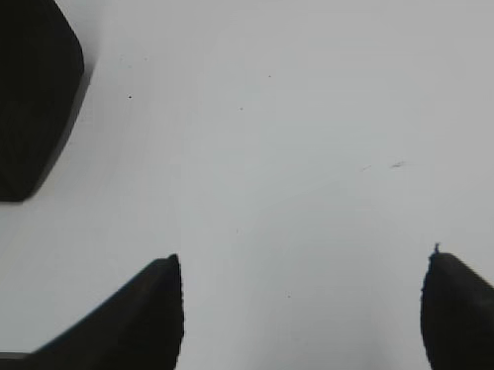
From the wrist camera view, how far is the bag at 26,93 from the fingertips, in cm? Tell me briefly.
Measured at the fingertips, my distance to the bag at 26,93 is 32.6 cm.
